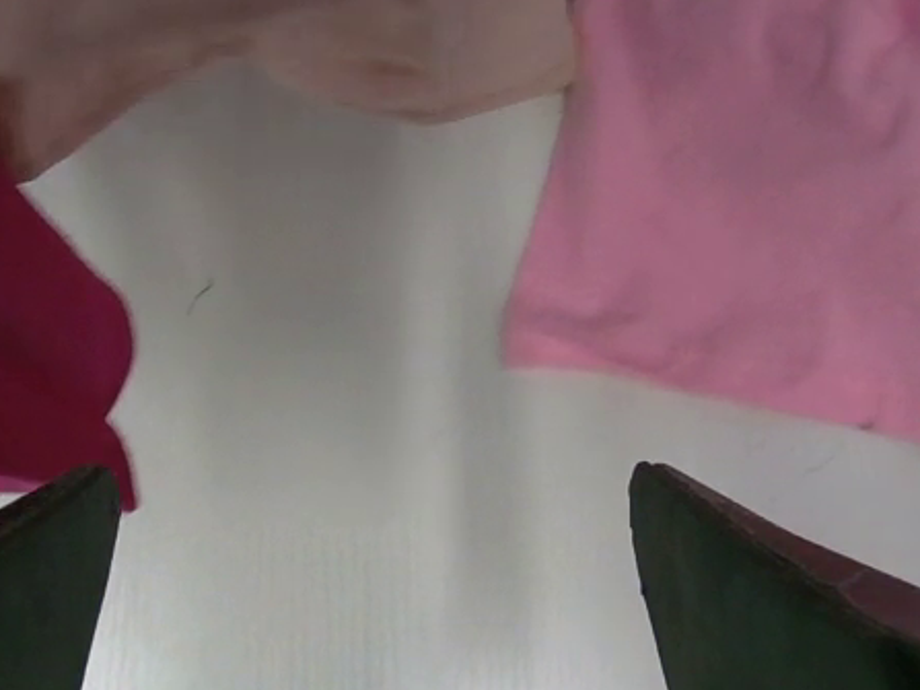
In this image, how far are the gripper's fingertips from the dusty-pink garment at (906, 62)? A rough figure will do.
260 millimetres
